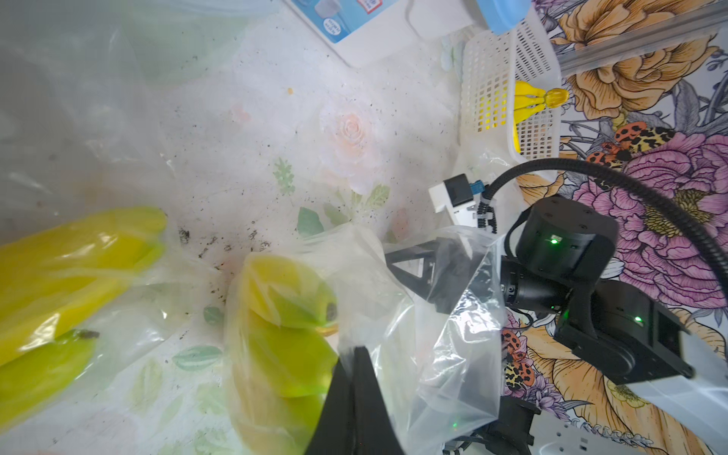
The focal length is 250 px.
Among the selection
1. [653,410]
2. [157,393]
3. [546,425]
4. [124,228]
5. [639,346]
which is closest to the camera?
[124,228]

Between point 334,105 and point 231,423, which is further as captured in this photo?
point 334,105

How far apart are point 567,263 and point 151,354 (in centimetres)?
36.8

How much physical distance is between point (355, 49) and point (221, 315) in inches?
11.20

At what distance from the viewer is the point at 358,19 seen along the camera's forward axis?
0.790 feet

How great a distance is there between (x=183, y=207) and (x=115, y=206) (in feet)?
0.131

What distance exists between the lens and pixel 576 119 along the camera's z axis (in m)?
0.674

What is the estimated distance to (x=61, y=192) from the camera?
0.527 ft

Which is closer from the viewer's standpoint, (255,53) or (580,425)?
(255,53)

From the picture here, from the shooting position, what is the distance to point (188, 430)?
0.694 feet

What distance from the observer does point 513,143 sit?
40.8cm

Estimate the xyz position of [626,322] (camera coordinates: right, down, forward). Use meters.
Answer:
(0.249, 0.088, 0.235)

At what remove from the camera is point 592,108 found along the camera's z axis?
653 millimetres

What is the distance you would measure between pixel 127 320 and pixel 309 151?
0.203 meters

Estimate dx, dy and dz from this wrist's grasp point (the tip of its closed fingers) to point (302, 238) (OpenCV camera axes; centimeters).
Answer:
(-5.9, -3.2, 18.2)

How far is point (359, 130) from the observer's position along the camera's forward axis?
328 millimetres

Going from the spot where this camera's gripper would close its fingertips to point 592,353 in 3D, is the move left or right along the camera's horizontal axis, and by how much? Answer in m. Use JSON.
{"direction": "right", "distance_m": 0.227}

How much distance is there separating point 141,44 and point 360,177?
22.9 centimetres

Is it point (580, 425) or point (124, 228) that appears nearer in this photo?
point (124, 228)

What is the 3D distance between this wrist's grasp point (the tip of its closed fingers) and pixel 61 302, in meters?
0.137

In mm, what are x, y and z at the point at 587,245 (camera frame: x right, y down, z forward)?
(212, 22, 233)

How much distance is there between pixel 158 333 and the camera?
0.196 meters

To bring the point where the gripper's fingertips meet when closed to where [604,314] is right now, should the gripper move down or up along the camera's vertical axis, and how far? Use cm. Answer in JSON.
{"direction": "down", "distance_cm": 3.5}

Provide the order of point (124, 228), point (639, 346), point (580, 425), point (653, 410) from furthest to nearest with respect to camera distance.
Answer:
point (580, 425) > point (653, 410) > point (639, 346) > point (124, 228)

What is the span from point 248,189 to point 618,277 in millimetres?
813

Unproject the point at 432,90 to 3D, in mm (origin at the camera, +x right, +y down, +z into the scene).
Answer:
(130, -208, 438)

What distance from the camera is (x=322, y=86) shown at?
0.946ft
